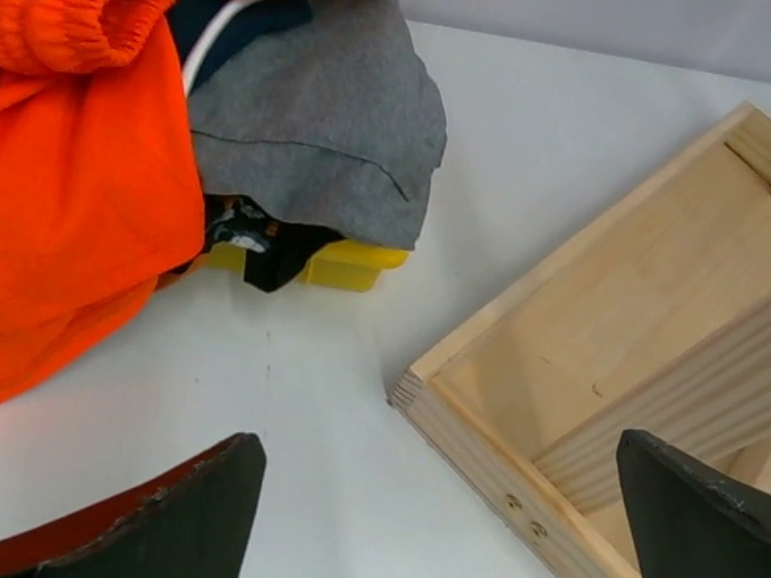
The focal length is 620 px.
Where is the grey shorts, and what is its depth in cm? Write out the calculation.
Location: (315, 116)
Endpoints: (215, 73), (445, 137)
Size in the image = √((445 - 215)² + (137 - 73)²) = 239 px
Real size ≈ 12.5 cm
Depth = focal length × real size / size in the image = 620 × 12.5 / 239 = 32.4 cm
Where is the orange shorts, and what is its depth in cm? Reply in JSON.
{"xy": [45, 195], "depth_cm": 27.9}
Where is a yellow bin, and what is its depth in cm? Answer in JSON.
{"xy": [342, 265], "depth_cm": 42.4}
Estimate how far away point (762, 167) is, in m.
0.71
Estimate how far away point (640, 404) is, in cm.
29.6
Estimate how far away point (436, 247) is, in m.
0.51
